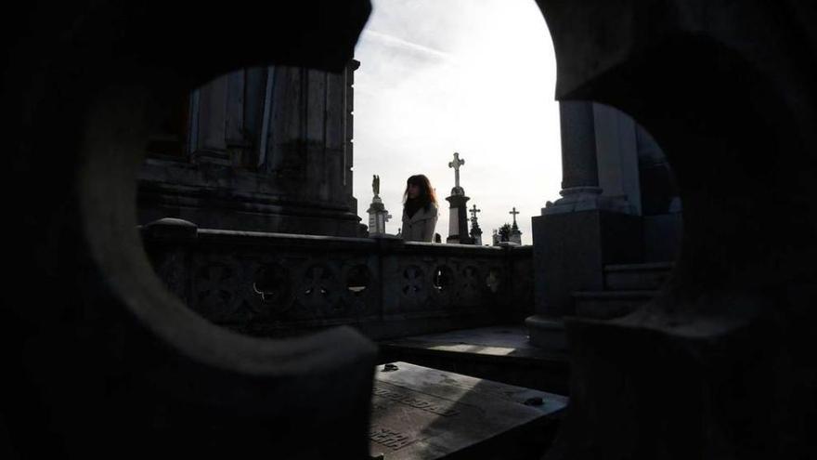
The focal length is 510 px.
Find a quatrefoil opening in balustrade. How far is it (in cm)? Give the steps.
Location: (213, 290)
Edges: (211, 320), (217, 262)
Apparent size = sqrt((217 - 211)^2 + (320 - 262)^2) = 58 px
Physical size ≈ 36.9 cm
Distance = focal length * physical size / apparent size = 510 * 36.9 / 58 = 324.5 cm
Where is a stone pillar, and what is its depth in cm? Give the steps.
Location: (576, 231)
Edges: (557, 348), (592, 103)
Apparent size = sqrt((592 - 557)^2 + (348 - 103)^2) = 247 px
Physical size ≈ 173.9 cm
Distance = focal length * physical size / apparent size = 510 * 173.9 / 247 = 359.1 cm
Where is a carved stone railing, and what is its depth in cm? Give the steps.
Location: (337, 281)
Edges: (156, 269), (532, 295)
Apparent size = sqrt((532 - 156)^2 + (295 - 269)^2) = 377 px
Physical size ≈ 281.6 cm
Distance = focal length * physical size / apparent size = 510 * 281.6 / 377 = 380.9 cm
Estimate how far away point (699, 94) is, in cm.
125.4
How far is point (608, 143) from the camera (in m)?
3.95
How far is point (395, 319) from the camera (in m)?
4.12
